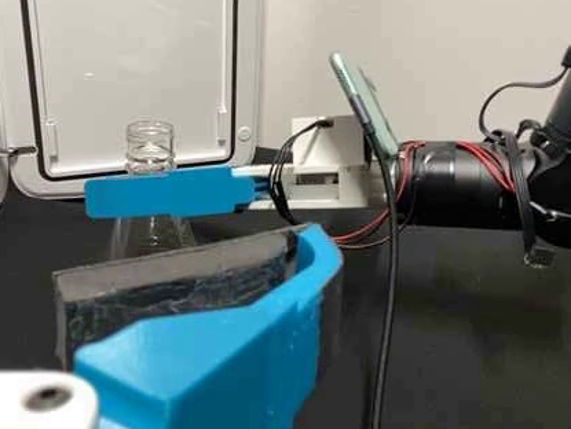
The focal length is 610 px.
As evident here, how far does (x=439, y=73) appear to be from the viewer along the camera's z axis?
723 mm

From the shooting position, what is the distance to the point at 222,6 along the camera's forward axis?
625 millimetres

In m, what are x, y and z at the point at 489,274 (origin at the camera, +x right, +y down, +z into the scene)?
(0.170, 0.049, 0.540)

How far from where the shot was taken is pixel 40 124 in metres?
0.59

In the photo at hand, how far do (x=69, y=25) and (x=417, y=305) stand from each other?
0.40 metres

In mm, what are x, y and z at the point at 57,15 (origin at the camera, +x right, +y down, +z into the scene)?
(-216, -188, 560)

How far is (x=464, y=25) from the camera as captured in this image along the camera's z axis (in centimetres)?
69.7

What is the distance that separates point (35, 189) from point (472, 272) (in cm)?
42.4

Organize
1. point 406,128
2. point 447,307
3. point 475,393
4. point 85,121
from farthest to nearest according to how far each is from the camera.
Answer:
point 406,128 → point 85,121 → point 447,307 → point 475,393

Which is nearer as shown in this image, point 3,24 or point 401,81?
point 3,24

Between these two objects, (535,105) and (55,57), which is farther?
(535,105)

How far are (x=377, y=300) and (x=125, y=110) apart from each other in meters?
0.32

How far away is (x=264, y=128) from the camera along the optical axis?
0.79 meters

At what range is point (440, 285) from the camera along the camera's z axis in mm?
518

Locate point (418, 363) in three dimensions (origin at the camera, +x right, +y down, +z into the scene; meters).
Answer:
(0.087, 0.098, 0.423)

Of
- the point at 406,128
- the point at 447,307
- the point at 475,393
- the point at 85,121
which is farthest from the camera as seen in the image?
the point at 406,128

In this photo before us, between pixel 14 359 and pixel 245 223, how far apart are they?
26.1 centimetres

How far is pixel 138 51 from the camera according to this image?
1.989 ft

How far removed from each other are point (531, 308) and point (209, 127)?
363 mm

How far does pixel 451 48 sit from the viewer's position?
0.71 m

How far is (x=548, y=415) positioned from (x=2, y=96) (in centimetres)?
51.5

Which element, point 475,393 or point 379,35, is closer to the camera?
point 475,393

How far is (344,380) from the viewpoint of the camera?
1.318ft
